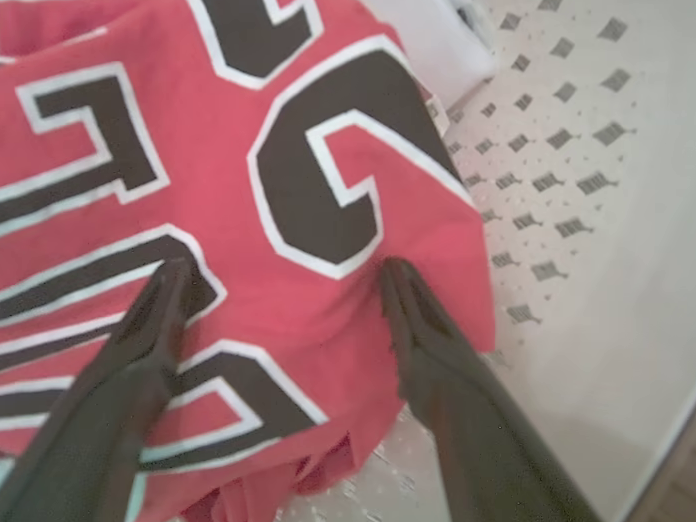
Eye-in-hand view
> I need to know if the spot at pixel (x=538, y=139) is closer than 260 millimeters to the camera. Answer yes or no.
Yes.
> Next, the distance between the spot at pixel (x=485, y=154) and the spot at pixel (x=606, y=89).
The 3D distance between the spot at pixel (x=485, y=154) and the spot at pixel (x=606, y=89) comes to 40 millimeters.
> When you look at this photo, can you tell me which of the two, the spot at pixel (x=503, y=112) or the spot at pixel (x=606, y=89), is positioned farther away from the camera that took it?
As for the spot at pixel (x=503, y=112) and the spot at pixel (x=606, y=89), the farther away is the spot at pixel (x=503, y=112).
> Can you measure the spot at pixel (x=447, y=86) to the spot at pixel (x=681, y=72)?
The 3D distance between the spot at pixel (x=447, y=86) and the spot at pixel (x=681, y=72) comes to 77 millimeters.
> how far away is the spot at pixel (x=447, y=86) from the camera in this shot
The camera is separated from the spot at pixel (x=447, y=86) by 172 millimeters.
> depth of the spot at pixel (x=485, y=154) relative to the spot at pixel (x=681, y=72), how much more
Along the optical axis, the spot at pixel (x=485, y=154) lies beyond the spot at pixel (x=681, y=72) by 48 millimeters.
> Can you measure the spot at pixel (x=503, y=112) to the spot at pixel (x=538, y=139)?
The straight-line distance between the spot at pixel (x=503, y=112) and the spot at pixel (x=538, y=139) is 19 millimeters.
